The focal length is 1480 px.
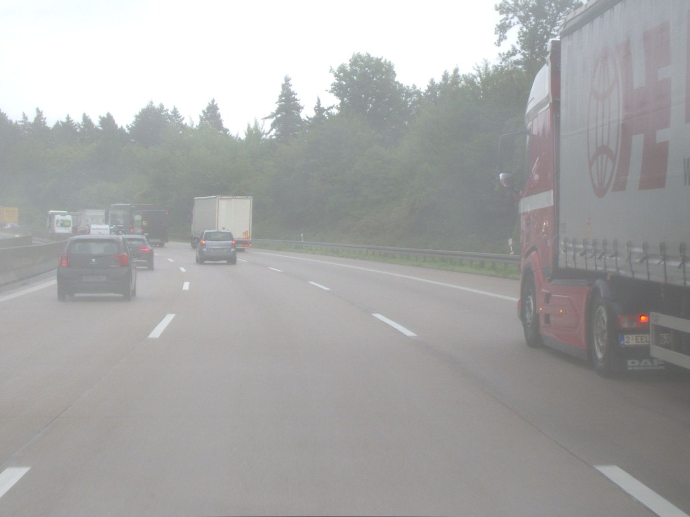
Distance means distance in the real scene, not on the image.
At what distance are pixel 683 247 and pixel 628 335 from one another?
2525 mm

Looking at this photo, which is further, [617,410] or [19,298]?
[19,298]

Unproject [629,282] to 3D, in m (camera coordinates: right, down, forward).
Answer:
(3.06, 0.26, 15.94)

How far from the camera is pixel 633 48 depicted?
14.7 m

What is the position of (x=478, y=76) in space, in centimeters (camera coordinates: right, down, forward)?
(679, -921, 7530)

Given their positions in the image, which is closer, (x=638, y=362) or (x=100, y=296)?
(x=638, y=362)

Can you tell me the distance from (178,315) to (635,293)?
12976 millimetres

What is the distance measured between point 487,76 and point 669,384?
62298mm

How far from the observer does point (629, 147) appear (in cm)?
1449

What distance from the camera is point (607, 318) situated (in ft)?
51.4

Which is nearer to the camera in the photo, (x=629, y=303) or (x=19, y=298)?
(x=629, y=303)

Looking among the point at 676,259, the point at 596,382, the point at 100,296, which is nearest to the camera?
the point at 676,259

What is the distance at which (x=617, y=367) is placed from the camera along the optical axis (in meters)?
14.2

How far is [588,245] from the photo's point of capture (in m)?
16.3

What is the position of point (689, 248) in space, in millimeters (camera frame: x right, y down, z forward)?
(2902, -80, 12503)

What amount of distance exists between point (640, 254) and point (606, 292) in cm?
158

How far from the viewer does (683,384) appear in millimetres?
14123

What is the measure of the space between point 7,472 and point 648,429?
491cm

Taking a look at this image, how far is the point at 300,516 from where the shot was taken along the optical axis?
7894 mm

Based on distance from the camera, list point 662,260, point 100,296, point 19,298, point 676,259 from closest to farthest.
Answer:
point 676,259 < point 662,260 < point 100,296 < point 19,298

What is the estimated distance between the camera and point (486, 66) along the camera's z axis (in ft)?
250

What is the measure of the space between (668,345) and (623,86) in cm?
264

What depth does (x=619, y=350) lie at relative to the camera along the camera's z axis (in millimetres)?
14307
